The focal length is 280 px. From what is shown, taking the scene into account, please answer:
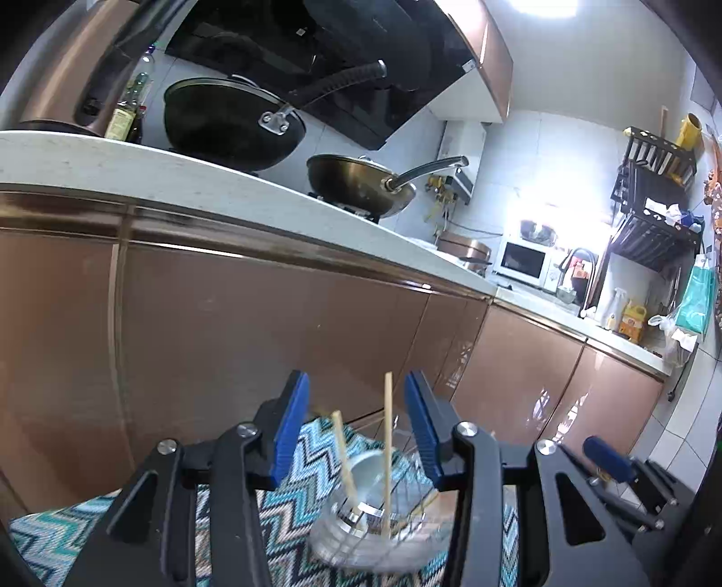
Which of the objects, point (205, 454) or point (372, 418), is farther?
point (372, 418)

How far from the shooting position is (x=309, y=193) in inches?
36.31

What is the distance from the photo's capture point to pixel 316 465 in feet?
1.137

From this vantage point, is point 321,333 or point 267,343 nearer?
point 267,343

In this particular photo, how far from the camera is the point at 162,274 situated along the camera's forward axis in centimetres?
20.7

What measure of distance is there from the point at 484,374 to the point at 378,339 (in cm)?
76.5

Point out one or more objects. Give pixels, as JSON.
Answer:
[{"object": "glass holder", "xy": [361, 538]}]

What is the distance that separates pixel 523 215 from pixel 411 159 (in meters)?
0.785

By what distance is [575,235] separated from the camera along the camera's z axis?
1.210 m

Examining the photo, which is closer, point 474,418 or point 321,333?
point 321,333

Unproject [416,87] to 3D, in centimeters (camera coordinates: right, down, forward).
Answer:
(20.5, -74.1, 72.1)

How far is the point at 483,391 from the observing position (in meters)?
1.044

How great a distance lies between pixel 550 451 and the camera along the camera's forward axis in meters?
0.063

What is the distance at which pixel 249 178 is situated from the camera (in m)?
0.231

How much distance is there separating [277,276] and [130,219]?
0.574ft

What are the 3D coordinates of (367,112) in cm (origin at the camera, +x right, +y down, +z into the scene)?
(3.9, -69.3, 83.1)

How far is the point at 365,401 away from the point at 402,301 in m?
0.224

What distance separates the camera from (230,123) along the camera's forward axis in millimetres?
353
